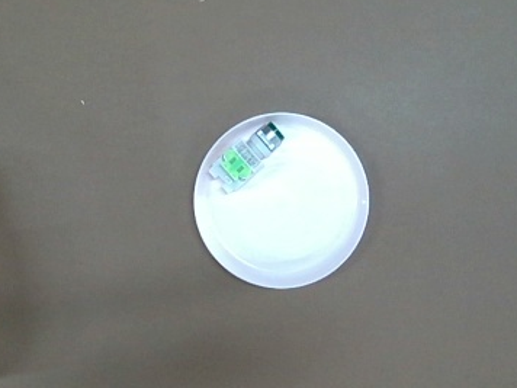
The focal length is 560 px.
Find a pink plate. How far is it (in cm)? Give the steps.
Position in the image: (295, 221)
Edges: (193, 200), (369, 200)
Size in the image = 369 - 193 = 176 px
Actual size ≈ 18.6 cm
Depth = focal length · actual size / size in the image = 560 · 18.6 / 176 = 59.2 cm
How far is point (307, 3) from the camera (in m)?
0.58
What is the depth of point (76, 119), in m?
0.61
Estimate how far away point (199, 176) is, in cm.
59.4
